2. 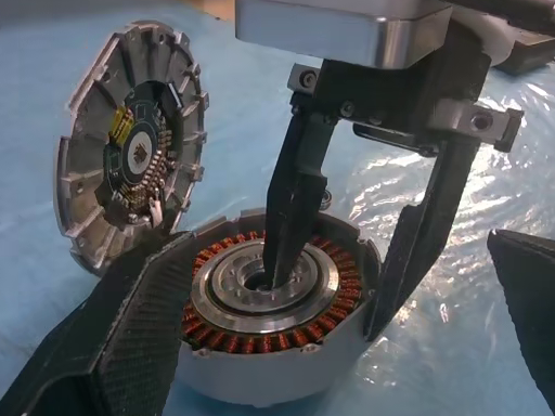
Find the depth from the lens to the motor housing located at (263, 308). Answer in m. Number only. 0.15
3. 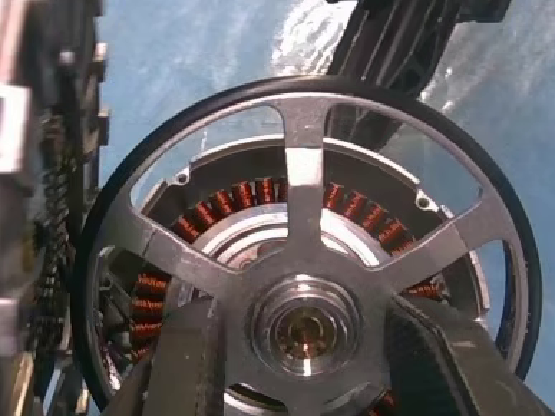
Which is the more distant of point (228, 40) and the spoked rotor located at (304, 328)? point (228, 40)
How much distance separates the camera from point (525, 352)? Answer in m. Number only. 0.11
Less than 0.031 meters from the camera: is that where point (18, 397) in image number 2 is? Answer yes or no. no
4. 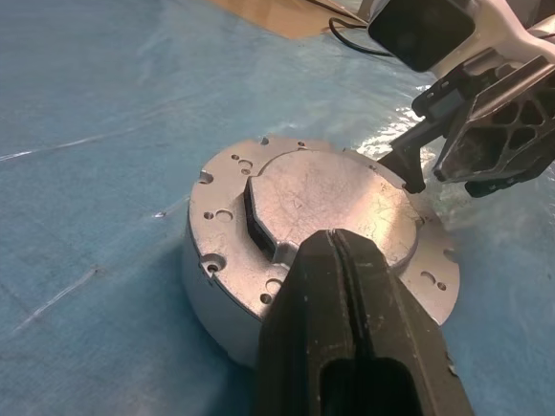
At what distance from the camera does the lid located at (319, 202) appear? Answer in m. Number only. 0.12
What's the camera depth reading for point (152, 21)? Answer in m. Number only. 0.36
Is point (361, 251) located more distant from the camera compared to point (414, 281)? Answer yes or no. no
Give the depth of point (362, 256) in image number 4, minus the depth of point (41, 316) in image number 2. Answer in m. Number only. -0.10
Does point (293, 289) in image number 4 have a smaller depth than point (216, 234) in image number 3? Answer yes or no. yes
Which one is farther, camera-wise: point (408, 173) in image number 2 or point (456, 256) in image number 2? point (408, 173) in image number 2
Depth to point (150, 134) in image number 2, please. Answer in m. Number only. 0.16
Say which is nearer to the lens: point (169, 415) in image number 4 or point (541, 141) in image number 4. point (169, 415) in image number 4
